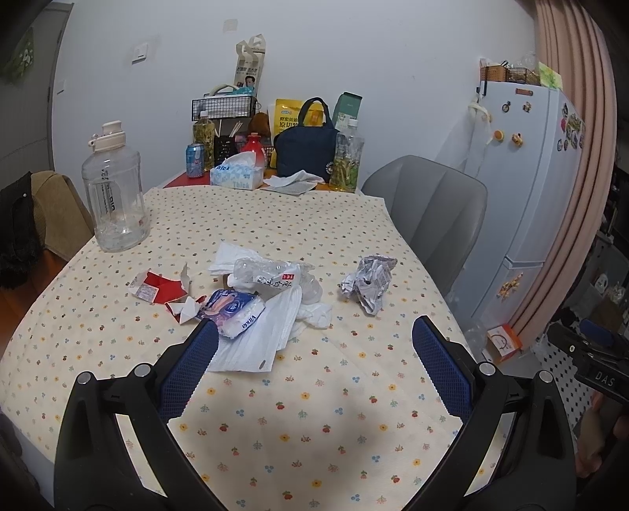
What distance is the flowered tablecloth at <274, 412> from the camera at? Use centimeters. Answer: 17.8 cm
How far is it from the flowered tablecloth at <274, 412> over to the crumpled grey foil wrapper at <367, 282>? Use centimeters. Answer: 18.9 cm
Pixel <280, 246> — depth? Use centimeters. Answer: 41.6 cm
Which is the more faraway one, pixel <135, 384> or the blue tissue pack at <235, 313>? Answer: the blue tissue pack at <235, 313>
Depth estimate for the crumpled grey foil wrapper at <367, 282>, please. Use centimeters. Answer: 29.9 cm
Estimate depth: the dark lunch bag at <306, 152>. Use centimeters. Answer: 73.4 cm
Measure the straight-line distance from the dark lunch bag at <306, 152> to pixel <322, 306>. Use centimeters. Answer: 58.8 cm
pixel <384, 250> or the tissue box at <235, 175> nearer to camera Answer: pixel <384, 250>
